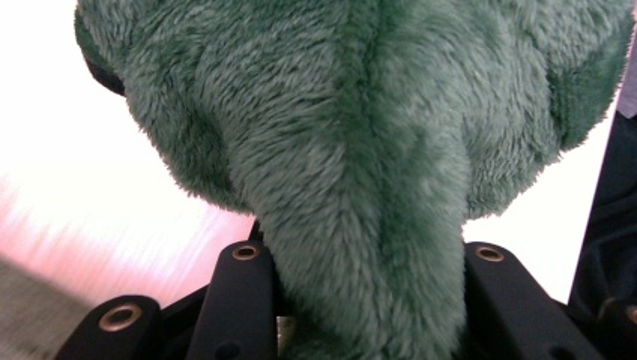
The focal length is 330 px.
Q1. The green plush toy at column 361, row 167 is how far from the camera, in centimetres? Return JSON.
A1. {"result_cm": 6.3}

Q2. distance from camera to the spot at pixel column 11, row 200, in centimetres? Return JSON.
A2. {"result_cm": 23.2}

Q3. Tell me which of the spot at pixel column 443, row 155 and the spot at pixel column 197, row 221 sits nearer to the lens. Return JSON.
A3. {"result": "spot at pixel column 443, row 155"}

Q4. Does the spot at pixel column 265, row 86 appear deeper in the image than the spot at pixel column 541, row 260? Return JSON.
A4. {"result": false}

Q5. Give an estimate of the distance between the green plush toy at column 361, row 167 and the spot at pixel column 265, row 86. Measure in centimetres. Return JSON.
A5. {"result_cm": 2.6}

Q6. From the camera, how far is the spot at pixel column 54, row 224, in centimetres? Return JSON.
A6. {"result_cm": 23.1}

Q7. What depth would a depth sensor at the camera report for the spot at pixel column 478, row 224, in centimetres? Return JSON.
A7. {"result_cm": 25.0}

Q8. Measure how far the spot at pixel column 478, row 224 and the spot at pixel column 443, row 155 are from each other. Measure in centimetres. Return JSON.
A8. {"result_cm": 21.3}

